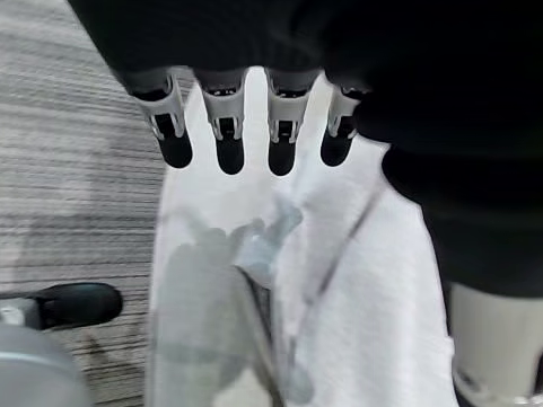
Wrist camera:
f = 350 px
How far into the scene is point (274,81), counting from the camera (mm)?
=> Roughly 129 mm
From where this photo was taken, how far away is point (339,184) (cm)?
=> Roughly 25.1 cm
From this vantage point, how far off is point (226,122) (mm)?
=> Roughly 158 mm
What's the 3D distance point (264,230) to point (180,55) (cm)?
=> Roughly 19.3 cm
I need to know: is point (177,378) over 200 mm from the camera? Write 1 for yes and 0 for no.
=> 1
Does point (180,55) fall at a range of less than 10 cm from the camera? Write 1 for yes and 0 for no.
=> 1
